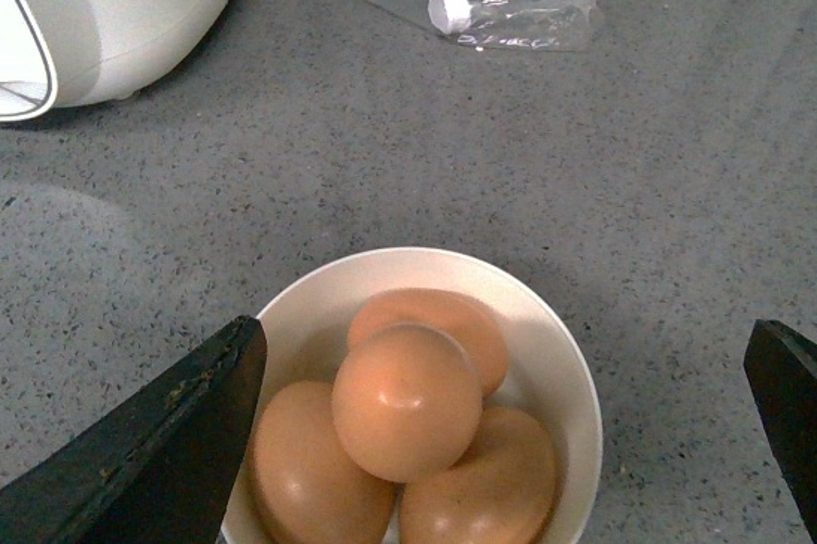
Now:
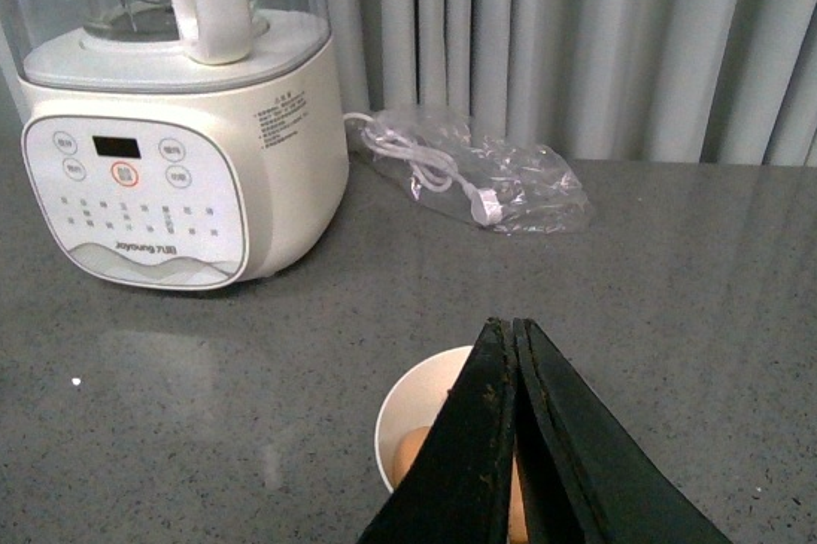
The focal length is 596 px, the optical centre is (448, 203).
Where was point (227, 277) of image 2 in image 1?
[34, 106]
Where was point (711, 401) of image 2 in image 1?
[739, 323]
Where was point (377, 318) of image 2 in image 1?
[275, 170]
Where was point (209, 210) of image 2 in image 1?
out of view
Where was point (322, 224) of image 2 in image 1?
[198, 22]
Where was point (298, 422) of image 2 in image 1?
[138, 336]
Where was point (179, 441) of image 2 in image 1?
out of view
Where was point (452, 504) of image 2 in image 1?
on the gripper
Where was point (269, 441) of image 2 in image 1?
[89, 367]
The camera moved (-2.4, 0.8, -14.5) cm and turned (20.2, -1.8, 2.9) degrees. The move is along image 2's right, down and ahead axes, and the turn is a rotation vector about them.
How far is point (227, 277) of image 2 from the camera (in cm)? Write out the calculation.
Same point in image 1: (34, 106)
Lens distortion: small
With the camera's turn undone = (34, 106) rotated by (-20.2, 1.8, -2.9) degrees = (58, 339)
Parallax in x = 58 − 227 = -169 px
Pixels from centre = 58 − 448 = -390 px
Depth = (focal length × move right − pixels from centre × move ahead) / parallax = (596 × (-2.4) − (-390) × (-14.5)) / (-169) = (-1430.4 − 5655) / (-169) = -7085.4 / (-169) = 41.9 cm
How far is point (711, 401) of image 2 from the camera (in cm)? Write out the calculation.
Same point in image 1: (739, 323)
Lens distortion: small
With the camera's turn undone = (739, 323) rotated by (-20.2, 1.8, -2.9) degrees = (820, 555)
Parallax in y = 555 − 401 = 154 px
Pixels from centre = 555 − 203 = 352 px
Depth = (focal length × move down − pixels from centre × move ahead) / parallax = (596 × 0.8 − 352 × (-14.5)) / 154 = (476.8 − (-5104)) / 154 = 5580.8 / 154 = 36.2 cm
